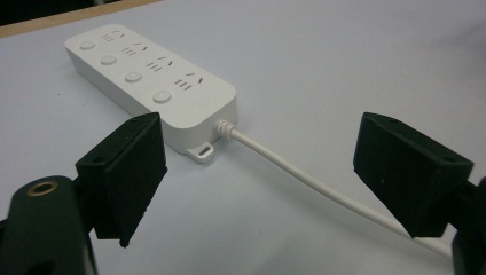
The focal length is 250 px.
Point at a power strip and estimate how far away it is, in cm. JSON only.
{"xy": [149, 80], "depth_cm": 22.4}
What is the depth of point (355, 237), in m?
0.166
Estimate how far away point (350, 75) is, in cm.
28.6
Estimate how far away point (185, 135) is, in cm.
19.2
